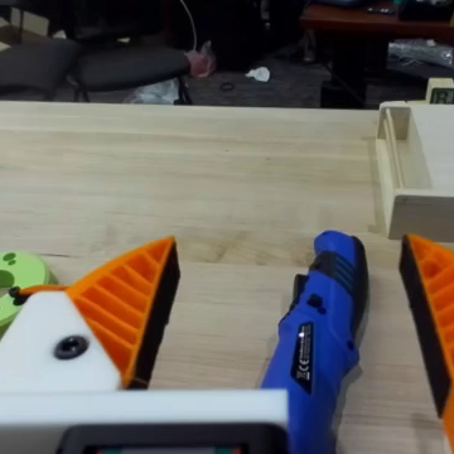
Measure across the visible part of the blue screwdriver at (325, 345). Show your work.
Physical size ~ 5.4 cm
Edges: (277, 333), (358, 353)
Size in the image = sqrt((358 - 277)**2 + (353 - 333)**2) = 83 px
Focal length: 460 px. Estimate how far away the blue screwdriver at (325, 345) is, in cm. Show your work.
Distance = focal length * physical size / size in the image = 460 * 5.4 / 83 = 29.9 cm
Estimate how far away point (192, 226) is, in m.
0.447
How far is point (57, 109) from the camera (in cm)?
65.2
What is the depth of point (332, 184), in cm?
49.8
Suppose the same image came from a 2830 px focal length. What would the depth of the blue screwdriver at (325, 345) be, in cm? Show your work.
Distance = focal length * physical size / size in the image = 2830 * 5.4 / 83 = 184.1 cm
